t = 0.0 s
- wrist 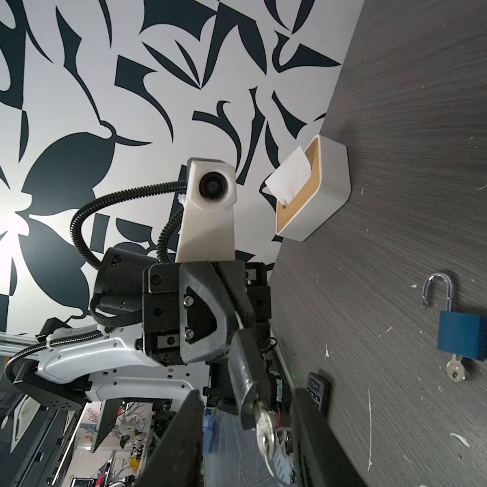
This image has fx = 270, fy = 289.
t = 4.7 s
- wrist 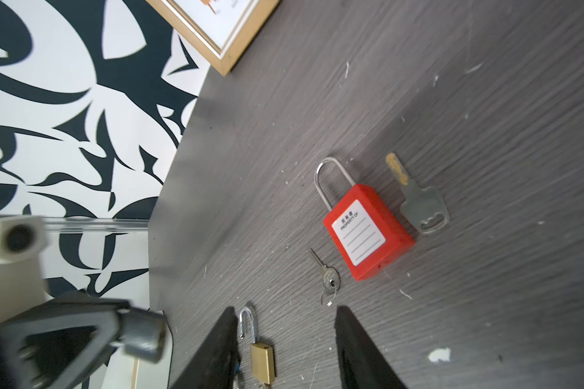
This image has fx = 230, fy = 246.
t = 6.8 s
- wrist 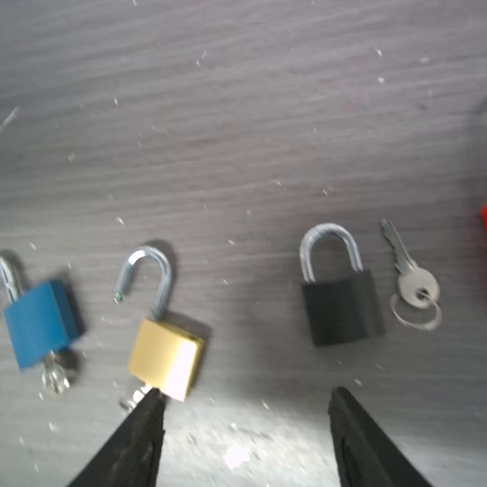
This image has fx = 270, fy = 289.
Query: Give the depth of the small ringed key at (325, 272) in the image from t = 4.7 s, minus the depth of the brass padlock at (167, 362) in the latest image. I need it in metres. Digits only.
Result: 0.051
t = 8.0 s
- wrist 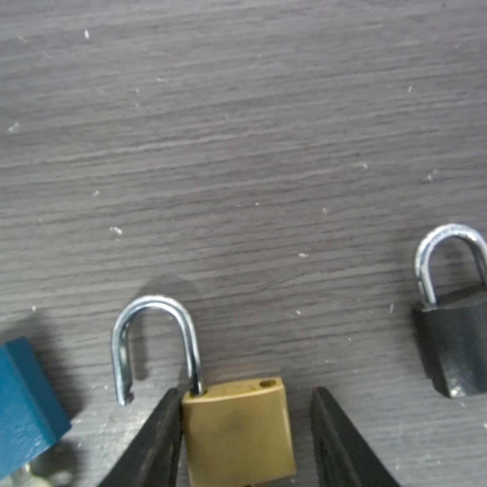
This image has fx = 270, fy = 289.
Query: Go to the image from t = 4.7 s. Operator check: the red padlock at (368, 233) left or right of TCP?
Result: right
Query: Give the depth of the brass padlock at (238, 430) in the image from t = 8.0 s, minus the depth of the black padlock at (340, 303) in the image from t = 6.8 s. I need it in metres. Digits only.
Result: -0.033
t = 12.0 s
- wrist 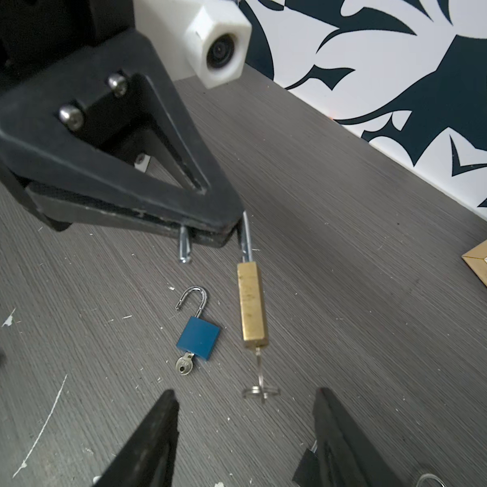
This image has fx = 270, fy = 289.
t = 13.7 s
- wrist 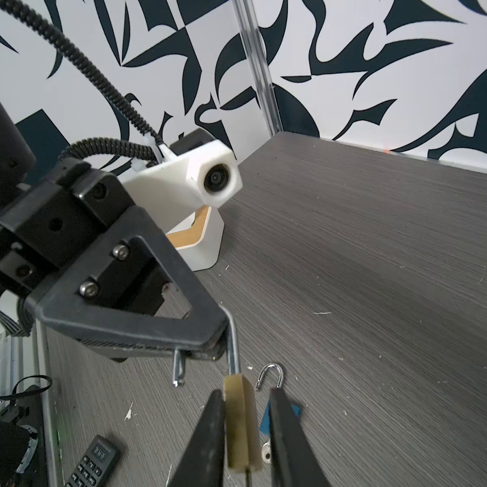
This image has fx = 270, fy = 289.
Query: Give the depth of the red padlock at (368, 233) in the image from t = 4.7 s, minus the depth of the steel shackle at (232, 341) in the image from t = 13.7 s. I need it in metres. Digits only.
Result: 0.028
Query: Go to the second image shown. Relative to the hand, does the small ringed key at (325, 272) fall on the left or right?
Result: right
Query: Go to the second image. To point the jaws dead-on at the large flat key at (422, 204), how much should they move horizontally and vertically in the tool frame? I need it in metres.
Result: 0.082 right and 0.018 up
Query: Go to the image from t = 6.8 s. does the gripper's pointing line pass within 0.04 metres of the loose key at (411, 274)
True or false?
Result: False.
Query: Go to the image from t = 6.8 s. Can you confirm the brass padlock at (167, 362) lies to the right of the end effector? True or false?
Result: False.
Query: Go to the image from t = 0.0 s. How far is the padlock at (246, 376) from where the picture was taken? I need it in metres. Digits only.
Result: 0.115
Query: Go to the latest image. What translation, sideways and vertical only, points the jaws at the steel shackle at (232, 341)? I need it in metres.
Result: 0.005 left and 0.004 up
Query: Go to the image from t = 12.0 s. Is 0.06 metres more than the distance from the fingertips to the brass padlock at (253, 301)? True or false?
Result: True.
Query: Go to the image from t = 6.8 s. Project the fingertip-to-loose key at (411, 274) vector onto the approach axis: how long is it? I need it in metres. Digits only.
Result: 0.044
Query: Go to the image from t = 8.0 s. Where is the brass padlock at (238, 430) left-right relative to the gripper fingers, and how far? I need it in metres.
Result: 0.002 left
